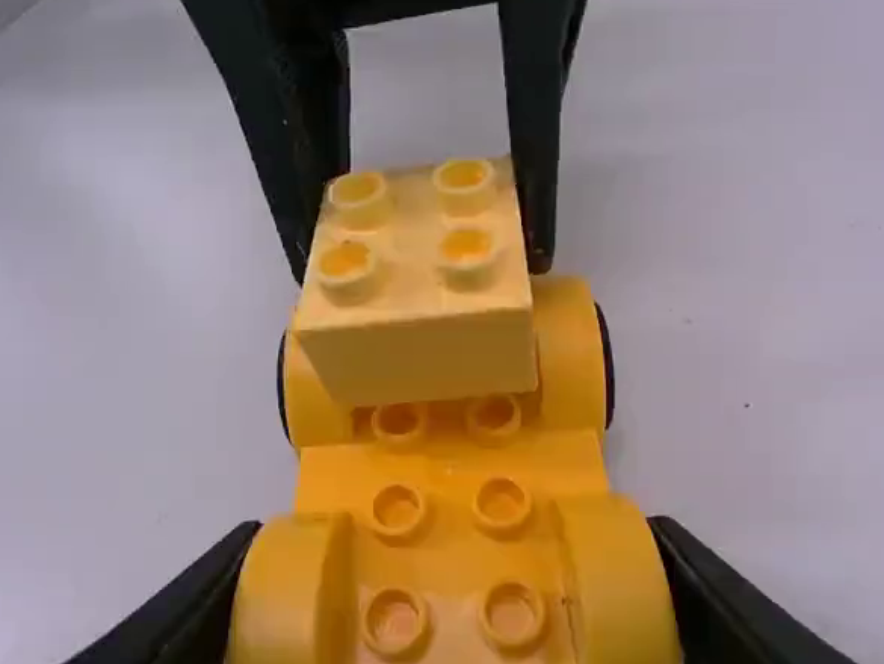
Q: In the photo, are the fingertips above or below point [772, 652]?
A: Above.
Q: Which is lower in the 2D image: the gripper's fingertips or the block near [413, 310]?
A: The gripper's fingertips.
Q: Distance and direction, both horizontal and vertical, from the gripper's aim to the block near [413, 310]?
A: Left by 0.7 centimetres and up by 4.1 centimetres.
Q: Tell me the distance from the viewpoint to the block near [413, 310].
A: About 8.0 centimetres.
